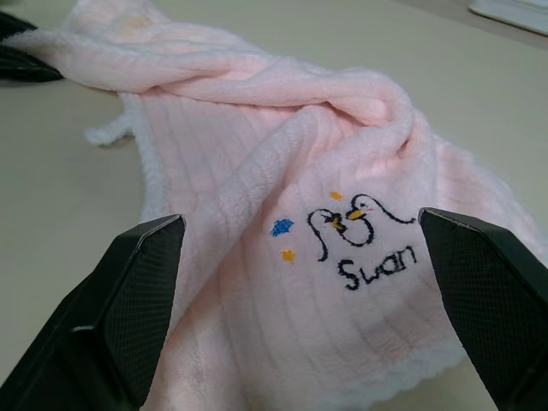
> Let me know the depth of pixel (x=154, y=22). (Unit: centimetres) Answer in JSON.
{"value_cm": 30.3}
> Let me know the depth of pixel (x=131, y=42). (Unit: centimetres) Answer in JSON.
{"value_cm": 27.3}
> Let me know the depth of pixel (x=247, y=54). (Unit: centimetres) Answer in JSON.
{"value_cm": 23.4}
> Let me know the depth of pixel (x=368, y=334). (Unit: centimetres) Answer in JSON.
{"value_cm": 12.9}
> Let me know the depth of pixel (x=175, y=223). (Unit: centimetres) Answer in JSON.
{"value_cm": 9.8}
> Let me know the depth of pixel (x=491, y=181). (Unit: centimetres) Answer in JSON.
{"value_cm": 18.6}
